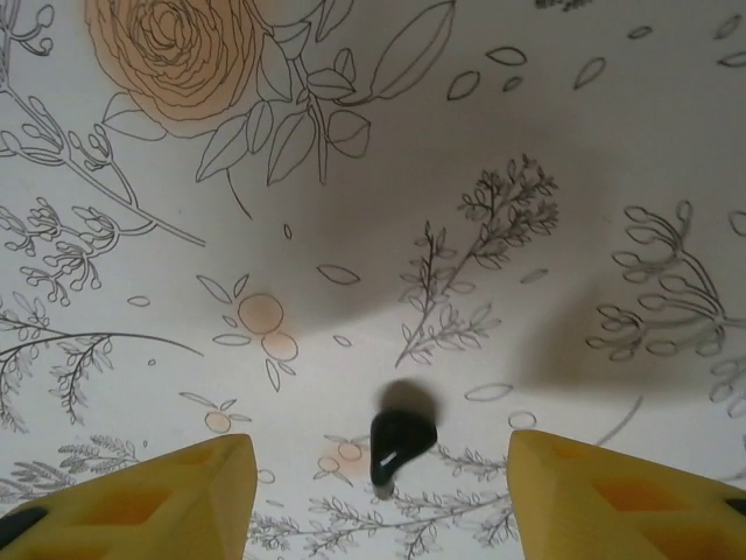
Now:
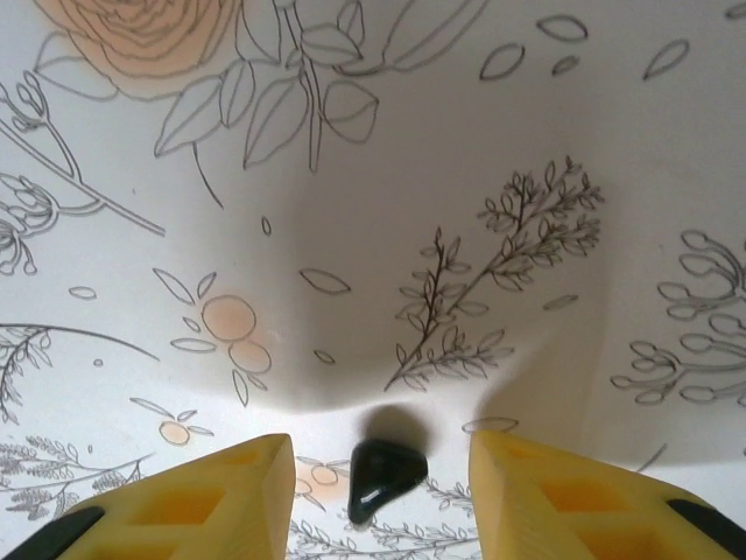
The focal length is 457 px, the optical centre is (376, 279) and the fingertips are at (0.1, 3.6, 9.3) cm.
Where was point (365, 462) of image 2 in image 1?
[382, 430]
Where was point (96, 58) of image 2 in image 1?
[149, 109]
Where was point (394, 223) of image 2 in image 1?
[391, 220]
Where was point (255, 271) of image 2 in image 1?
[281, 270]
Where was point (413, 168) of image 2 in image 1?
[402, 174]
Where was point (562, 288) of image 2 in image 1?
[534, 264]
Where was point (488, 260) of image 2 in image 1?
[470, 245]
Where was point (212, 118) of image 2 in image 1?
[241, 148]
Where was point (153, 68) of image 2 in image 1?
[193, 112]
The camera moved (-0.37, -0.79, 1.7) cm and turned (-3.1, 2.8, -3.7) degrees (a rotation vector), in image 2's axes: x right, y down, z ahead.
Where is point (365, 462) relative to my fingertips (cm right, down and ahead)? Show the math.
In image 1: (382, 430)
Lens distortion: small
With the camera's turn undone = (382, 430) rotated by (3.1, -2.8, 3.7) degrees = (351, 403)
Parallax in y = 403 - 462 = -59 px
Pixels from centre = 403 - 279 = 124 px
Depth = (focal length * move down - pixels from centre * move ahead) / parallax = (457 * (-0.79) - 124 * 1.7) / (-59) = (-361.03 - 210.8) / (-59) = -571.83 / (-59) = 9.7 cm
Right of the camera = (x - centre x) * depth / focal length = (365 - 376) * 9.7 / 457 = -0.2 cm
Down from the camera = (y - centre y) * depth / focal length = (462 - 279) * 9.7 / 457 = 3.9 cm
From the fingertips = (right, down, depth) - fingertips = (-0.2, 3.9, 9.7) - (0.1, 3.6, 9.3) = (-0.3, 0.3, 0.4) cm
Between the fingers? yes
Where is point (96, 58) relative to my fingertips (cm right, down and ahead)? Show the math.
In image 1: (149, 109)
Lens distortion: small
With the camera's turn undone = (149, 109) rotated by (3.1, -2.8, 3.7) degrees = (128, 59)
Parallax in x = 128 - 96 = 32 px
Pixels from centre = 128 - 376 = -248 px
Depth = (focal length * move right - pixels from centre * move ahead) / parallax = (457 * (-0.37) - (-248) * 1.7) / 32 = (-169.09 - (-421.6)) / 32 = 252.51 / 32 = 7.9 cm
Right of the camera = (x - centre x) * depth / focal length = (96 - 376) * 7.9 / 457 = -4.8 cm
Down from the camera = (y - centre y) * depth / focal length = (58 - 279) * 7.9 / 457 = -3.8 cm
From the fingertips = (right, down, depth) - fingertips = (-4.8, -3.8, 7.9) - (0.1, 3.6, 9.3) = (-4.9, -7.4, -1.4) cm
Between the fingers? no
